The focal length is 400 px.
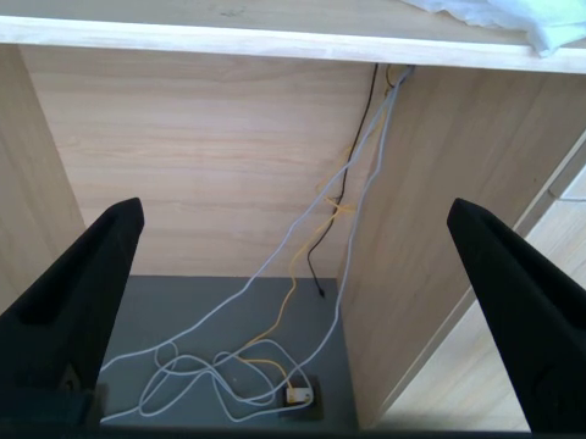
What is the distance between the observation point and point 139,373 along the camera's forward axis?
3.410 feet

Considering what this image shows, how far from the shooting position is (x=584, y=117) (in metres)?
0.40

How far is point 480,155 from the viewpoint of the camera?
0.56m

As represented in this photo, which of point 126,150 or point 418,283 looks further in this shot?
point 126,150

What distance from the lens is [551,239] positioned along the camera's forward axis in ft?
1.53

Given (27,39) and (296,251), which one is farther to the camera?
(296,251)

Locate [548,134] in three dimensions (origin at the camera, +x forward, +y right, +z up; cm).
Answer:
(44.3, 26.3, 8.7)

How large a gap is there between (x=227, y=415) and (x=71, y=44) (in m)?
0.94

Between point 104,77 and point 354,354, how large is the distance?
863 millimetres

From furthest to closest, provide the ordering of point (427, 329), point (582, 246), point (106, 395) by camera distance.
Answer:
point (106, 395) > point (427, 329) > point (582, 246)

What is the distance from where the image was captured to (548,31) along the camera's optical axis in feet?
0.94

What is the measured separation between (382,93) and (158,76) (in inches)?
17.50

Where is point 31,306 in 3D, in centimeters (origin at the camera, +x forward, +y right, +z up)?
(8.5, -5.6, -1.9)

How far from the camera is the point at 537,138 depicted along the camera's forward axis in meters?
0.46

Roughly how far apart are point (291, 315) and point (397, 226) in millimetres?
493

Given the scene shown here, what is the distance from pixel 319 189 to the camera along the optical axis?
40.41 inches

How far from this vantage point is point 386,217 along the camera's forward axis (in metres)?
0.88

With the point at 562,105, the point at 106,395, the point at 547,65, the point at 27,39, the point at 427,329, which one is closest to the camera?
the point at 27,39

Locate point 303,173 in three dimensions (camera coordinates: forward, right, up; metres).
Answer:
(0.990, 0.024, 0.107)

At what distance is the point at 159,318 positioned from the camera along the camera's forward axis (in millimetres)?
1134

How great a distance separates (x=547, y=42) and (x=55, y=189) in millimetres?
929

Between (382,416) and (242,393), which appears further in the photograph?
(242,393)

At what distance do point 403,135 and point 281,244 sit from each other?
486 millimetres
